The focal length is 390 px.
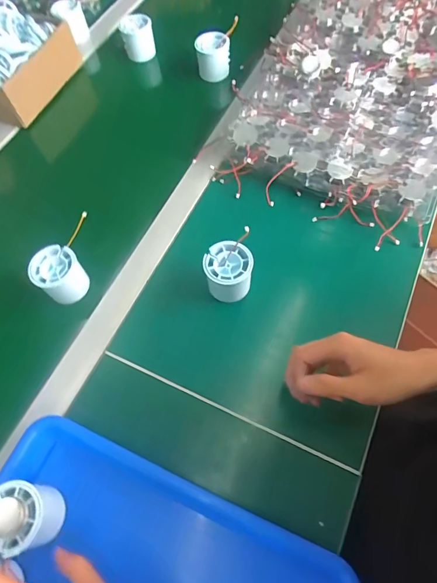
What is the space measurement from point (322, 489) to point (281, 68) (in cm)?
55.5

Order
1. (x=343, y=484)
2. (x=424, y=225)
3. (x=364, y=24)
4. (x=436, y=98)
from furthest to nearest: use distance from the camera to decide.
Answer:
1. (x=364, y=24)
2. (x=436, y=98)
3. (x=424, y=225)
4. (x=343, y=484)

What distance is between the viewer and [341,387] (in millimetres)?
330

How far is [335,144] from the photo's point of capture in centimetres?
51.3

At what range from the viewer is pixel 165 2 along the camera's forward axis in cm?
81.1

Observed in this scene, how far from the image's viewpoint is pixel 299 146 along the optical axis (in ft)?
1.701

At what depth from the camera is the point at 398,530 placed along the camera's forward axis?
1.157 ft

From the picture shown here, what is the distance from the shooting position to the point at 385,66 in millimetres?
562

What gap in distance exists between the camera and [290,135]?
523 mm

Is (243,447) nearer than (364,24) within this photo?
Yes

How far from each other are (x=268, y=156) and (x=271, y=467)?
0.377 m

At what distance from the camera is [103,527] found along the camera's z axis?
0.376m

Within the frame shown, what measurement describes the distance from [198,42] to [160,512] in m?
0.664

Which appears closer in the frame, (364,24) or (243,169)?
(243,169)

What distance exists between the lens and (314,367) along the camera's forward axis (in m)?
0.345

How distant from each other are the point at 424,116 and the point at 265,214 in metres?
0.250

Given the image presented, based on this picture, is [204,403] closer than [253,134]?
Yes

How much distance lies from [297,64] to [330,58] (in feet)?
0.170

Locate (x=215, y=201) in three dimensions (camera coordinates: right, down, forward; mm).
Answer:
(-5, -126, 548)

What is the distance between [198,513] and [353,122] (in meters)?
0.506

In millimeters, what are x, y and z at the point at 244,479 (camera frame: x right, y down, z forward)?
(26, 187, 386)

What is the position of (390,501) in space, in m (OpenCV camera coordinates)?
(0.161, 0.197, 0.365)

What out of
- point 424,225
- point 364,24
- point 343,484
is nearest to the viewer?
point 343,484
